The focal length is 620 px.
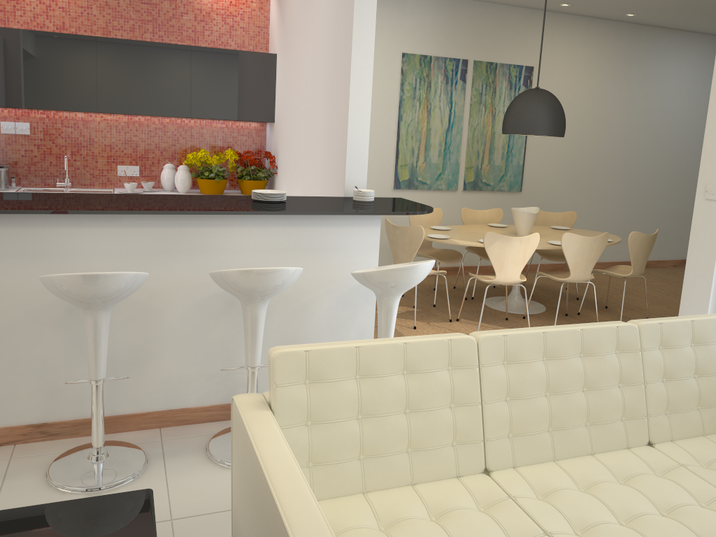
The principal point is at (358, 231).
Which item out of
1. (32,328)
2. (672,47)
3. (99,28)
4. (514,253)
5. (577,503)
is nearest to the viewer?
(577,503)

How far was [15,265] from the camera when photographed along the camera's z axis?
3002 mm

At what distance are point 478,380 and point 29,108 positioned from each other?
475cm

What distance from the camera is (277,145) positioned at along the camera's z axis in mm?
6004

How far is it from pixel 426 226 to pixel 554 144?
7.77 ft

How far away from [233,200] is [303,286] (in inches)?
26.5

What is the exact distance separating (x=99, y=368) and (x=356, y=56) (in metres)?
2.46

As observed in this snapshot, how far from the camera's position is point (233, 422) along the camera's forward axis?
2121 mm

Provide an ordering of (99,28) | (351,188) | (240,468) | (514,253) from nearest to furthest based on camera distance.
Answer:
(240,468)
(351,188)
(514,253)
(99,28)

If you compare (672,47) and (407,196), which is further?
(672,47)

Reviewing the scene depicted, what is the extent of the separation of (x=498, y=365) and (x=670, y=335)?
865mm

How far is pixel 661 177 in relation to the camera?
843 cm

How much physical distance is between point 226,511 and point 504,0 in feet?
20.2

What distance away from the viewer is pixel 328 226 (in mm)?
3535

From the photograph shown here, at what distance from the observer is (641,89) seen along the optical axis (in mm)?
8057

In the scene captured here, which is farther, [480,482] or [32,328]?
[32,328]

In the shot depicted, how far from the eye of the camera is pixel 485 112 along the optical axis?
7.28 metres

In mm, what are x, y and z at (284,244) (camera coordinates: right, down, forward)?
(-409, 70, 3463)

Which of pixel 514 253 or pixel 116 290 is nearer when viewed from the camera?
pixel 116 290

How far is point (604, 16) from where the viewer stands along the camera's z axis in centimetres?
755

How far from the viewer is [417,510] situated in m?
2.04

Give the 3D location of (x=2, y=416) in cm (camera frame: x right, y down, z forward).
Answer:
(-178, 92, 310)

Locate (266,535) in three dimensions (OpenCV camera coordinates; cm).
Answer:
(-24, 80, 164)
